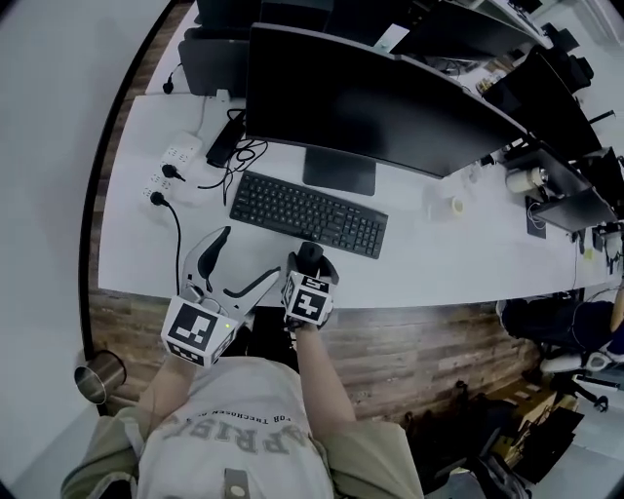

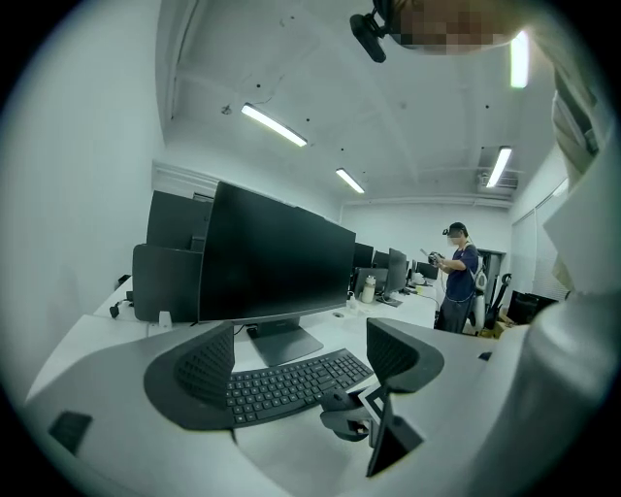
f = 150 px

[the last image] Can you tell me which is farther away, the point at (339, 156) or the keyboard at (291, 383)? the point at (339, 156)
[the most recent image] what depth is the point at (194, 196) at ~253 cm
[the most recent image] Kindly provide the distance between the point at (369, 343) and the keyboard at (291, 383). ~34 cm
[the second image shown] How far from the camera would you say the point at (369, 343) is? ~6 cm
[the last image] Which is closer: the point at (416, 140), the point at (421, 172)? the point at (416, 140)
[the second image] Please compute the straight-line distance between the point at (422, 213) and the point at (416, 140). ~201 cm
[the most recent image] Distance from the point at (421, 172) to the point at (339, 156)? ~219 cm
